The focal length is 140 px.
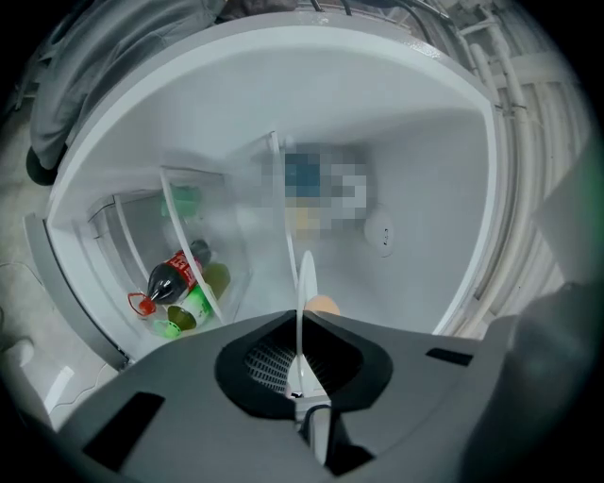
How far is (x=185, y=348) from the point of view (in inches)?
1.96

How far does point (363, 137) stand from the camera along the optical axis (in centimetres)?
22.4

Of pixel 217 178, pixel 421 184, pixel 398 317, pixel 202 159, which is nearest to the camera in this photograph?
pixel 421 184

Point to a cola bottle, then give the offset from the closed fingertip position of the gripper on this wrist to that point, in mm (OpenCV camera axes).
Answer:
(174, 276), offset (-303, 34, 153)

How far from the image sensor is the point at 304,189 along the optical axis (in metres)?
0.260

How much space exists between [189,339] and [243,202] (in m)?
0.467

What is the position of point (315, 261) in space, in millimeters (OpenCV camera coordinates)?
(60, 88, 563)

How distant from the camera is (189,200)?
1.290 ft

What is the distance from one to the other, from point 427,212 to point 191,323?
54.1 cm

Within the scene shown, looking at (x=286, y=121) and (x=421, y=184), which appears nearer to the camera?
(x=286, y=121)

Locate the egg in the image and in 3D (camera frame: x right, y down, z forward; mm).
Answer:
(325, 305), at (25, 66, 135)

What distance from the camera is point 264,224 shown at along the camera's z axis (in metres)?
0.498

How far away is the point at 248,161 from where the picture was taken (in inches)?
13.07

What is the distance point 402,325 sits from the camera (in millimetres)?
250

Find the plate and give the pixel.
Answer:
(305, 282)

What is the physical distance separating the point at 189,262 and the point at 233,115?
0.849 feet

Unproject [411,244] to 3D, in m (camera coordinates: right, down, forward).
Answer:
(0.200, 0.009, 0.219)

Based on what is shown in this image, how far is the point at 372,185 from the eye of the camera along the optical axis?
293 millimetres

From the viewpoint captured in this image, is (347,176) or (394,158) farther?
(347,176)

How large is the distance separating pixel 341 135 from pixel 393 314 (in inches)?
15.77
